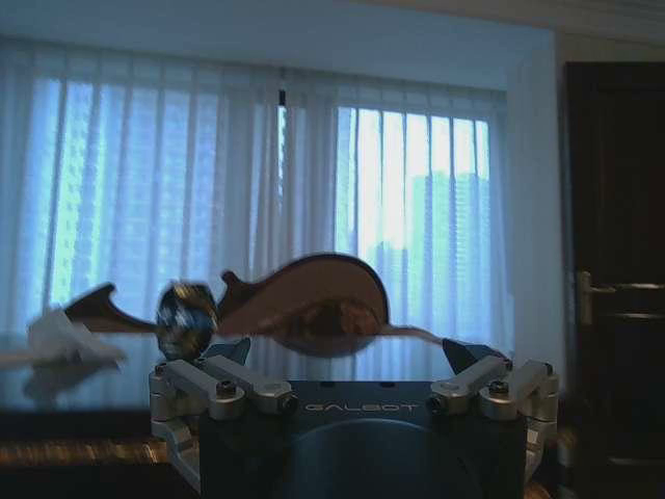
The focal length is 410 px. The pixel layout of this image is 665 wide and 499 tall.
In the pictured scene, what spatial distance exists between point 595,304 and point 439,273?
3.449ft

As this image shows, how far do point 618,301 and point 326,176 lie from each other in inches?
68.67

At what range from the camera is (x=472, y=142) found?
2887 millimetres

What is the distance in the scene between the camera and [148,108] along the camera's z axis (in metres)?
2.52

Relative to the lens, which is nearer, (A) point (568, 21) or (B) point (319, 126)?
(A) point (568, 21)

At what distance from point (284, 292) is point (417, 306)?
111.2 cm

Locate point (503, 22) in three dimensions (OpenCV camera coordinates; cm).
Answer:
(86.4, -112.4, 196.8)

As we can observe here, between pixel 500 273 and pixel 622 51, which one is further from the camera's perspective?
pixel 500 273

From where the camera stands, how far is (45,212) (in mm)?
2371

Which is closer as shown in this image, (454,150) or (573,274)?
(573,274)

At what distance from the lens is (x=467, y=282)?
2777 millimetres

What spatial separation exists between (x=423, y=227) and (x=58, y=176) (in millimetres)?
2295

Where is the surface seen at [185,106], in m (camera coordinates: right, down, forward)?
(-0.892, -0.922, 2.562)

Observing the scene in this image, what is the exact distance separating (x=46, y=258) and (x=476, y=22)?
265.7cm

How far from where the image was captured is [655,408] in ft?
5.76

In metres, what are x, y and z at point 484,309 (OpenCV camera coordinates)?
(1.083, 0.391, 2.779)

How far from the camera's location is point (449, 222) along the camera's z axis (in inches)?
110.04

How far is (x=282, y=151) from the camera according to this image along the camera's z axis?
2662 mm

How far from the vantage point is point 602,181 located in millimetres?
1848

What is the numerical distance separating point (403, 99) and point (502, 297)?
1.54m

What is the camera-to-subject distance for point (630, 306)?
70.34 inches
